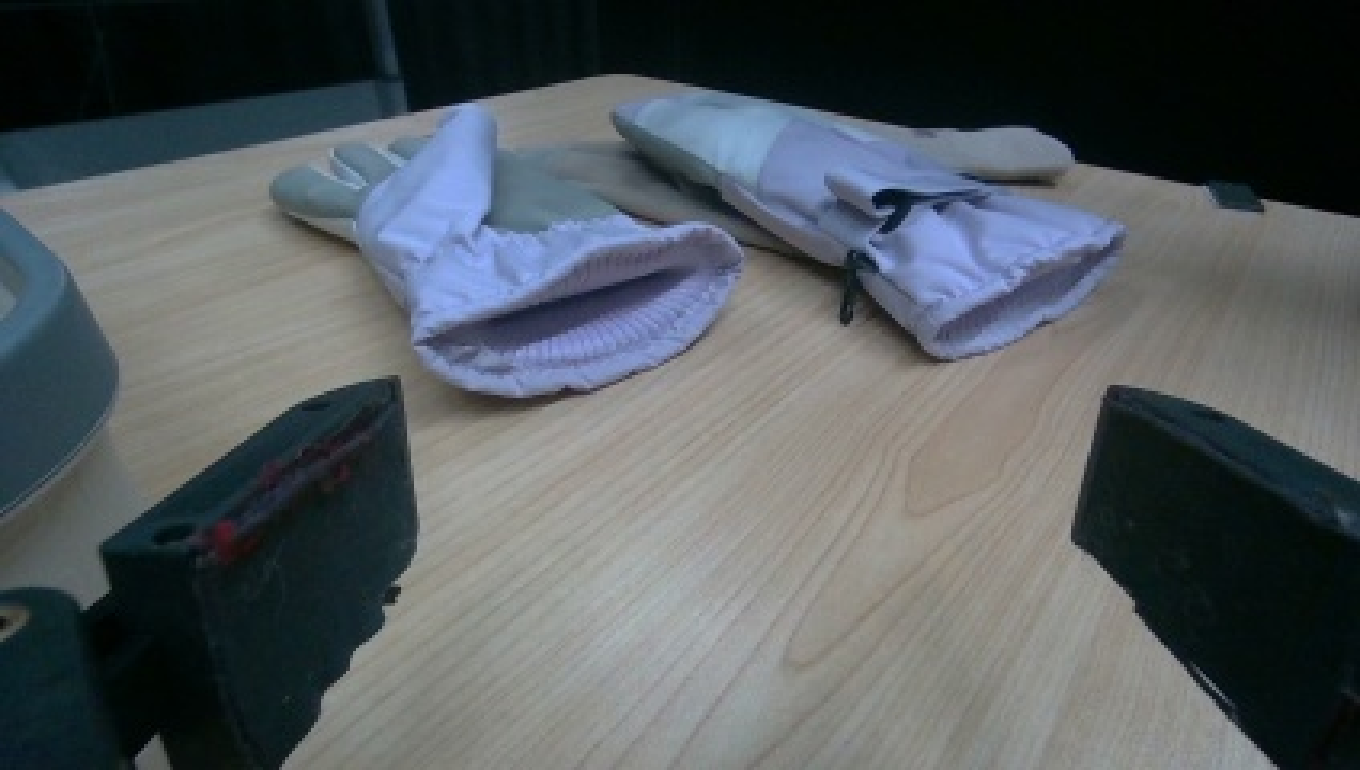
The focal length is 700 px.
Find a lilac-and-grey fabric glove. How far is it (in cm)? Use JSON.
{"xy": [976, 258], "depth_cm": 24.6}
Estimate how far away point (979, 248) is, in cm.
24.7
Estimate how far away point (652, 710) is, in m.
0.138
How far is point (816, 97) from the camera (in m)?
0.635
